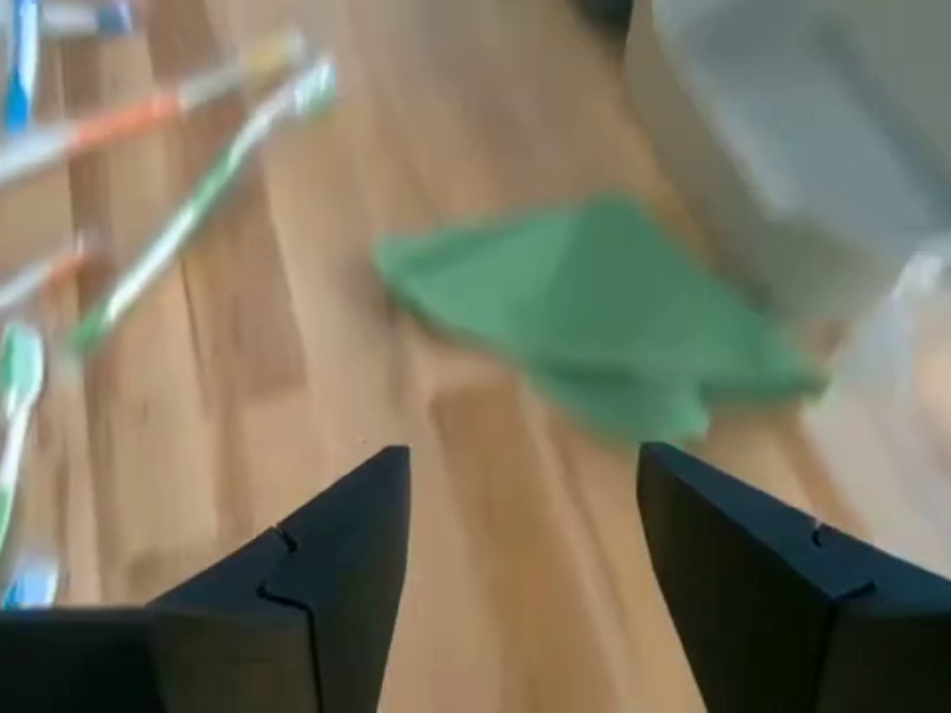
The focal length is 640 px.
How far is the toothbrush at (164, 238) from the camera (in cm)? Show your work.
Physical span ≈ 17.9 cm
Endpoints: (70, 338), (331, 65)
Span in the image = √((331 − 70)² + (338 − 65)²) = 378 px
Distance from the camera = focal length × physical span ÷ span in the image = 640 × 17.9 ÷ 378 = 30.3 cm
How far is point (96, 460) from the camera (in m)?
0.247
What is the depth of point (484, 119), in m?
0.330
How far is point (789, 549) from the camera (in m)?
0.067
